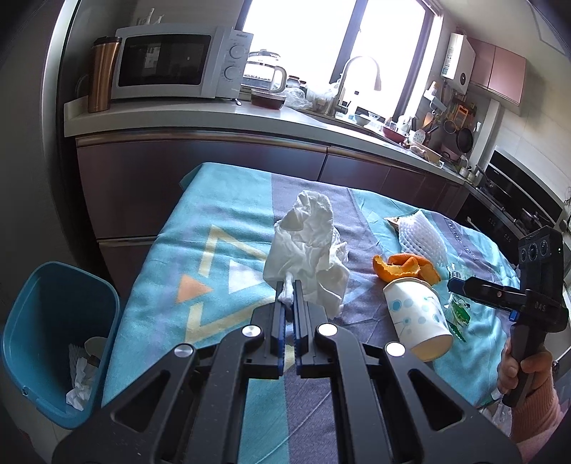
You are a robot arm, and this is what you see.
[request] What's the depth to the crumpled white tissue at [307, 246]?
[reply] approx. 13.7 cm
[request] At what distance from the camera does the cup at [418, 318] appear?
[reply] approx. 16.5 cm
[request] Of the microwave and pixel [443, 128], which sits deeper in the scene?
[reply] pixel [443, 128]
[request] How long would a straight line from pixel [190, 278] to pixel [292, 144] be?
[reply] approx. 49.4 cm
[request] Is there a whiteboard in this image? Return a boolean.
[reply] false
[request] For this image, determine the depth of pixel [309, 388].
[reply] approx. 13.5 cm
